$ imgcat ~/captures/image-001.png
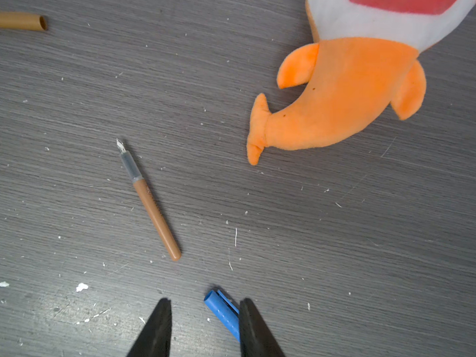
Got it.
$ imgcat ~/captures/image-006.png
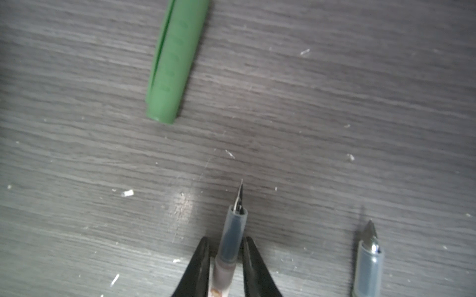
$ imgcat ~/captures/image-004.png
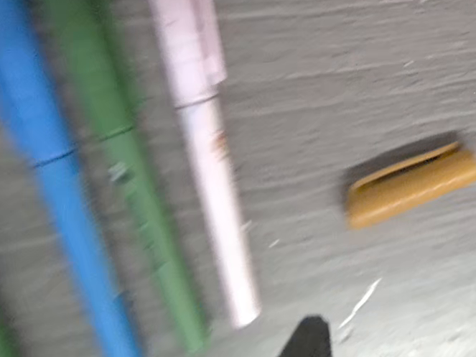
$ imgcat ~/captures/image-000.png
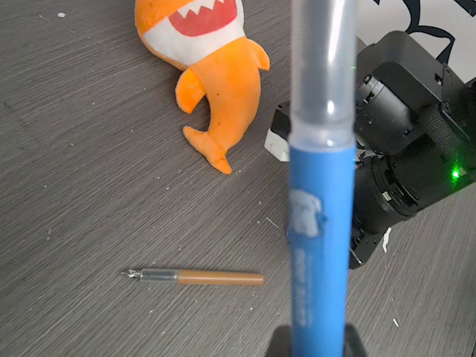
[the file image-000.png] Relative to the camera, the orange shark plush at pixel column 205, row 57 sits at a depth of 15.2 in.
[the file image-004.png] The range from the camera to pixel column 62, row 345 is 8.5 in.
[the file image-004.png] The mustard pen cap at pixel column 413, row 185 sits 7.4 in from the camera.
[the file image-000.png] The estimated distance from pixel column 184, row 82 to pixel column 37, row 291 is 8.7 in.
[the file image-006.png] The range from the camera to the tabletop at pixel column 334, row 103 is 3.2 in.
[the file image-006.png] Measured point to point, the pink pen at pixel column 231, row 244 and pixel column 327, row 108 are 3.2 in apart.
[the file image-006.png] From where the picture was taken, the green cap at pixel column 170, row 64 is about 2.9 in away.
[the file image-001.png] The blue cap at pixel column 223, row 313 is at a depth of 7.9 in.
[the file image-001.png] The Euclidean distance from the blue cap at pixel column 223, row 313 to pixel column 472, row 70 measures 14.5 in.
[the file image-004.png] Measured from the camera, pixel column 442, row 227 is 8.0 in away.
